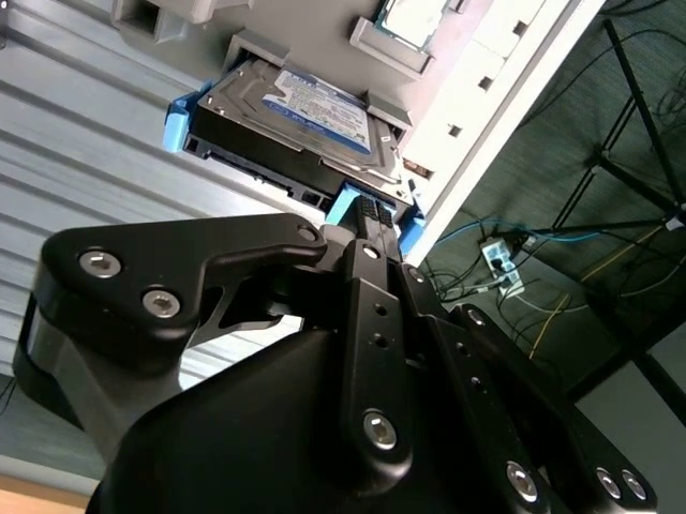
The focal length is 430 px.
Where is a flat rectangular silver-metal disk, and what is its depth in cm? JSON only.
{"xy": [310, 106], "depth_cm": 23.1}
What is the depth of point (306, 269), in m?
0.11
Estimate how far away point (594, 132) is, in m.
1.16
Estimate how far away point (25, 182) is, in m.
0.35
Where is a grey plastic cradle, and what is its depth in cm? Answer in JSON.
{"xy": [382, 48], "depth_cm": 28.4}
